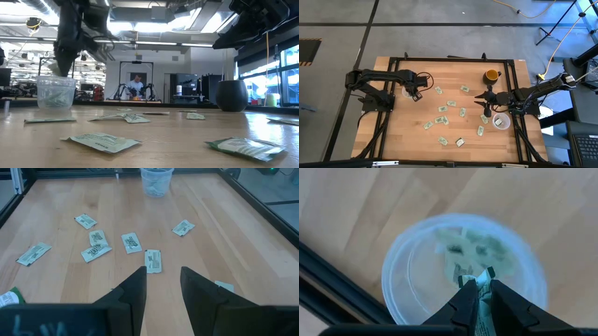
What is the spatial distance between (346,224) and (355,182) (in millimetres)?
51

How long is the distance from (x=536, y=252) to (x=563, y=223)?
0.036 meters

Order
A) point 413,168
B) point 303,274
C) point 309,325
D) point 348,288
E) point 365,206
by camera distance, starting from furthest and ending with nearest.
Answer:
point 309,325 > point 303,274 > point 348,288 > point 365,206 > point 413,168

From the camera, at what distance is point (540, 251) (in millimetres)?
175

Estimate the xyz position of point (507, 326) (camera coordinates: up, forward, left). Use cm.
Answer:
(-3.0, 7.1, -2.4)

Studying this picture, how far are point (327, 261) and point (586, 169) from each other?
0.303 m

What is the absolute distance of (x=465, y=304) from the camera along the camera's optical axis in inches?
2.84

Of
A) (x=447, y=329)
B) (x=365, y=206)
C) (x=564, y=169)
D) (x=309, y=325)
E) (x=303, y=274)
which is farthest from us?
(x=309, y=325)

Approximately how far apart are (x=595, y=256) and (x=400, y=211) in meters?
0.201

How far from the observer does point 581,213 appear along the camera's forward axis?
156 mm

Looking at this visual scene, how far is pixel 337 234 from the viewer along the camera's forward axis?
0.756 feet

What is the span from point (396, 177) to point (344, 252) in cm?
12.0

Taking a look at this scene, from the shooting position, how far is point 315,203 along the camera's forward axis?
22.4cm

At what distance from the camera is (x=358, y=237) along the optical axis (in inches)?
8.83

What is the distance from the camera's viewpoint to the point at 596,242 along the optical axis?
160 millimetres

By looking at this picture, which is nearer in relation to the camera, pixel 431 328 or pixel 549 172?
pixel 431 328

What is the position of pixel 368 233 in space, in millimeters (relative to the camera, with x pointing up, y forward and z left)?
(21, 219, 92)

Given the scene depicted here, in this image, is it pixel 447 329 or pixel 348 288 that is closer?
pixel 447 329

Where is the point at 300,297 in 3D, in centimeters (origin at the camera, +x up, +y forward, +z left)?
(-6.2, 25.8, 20.0)

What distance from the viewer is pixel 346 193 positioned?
0.209 metres

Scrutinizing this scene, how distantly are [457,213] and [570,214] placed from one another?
0.105 meters

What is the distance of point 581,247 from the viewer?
16.4 cm

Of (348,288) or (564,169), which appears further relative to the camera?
(348,288)
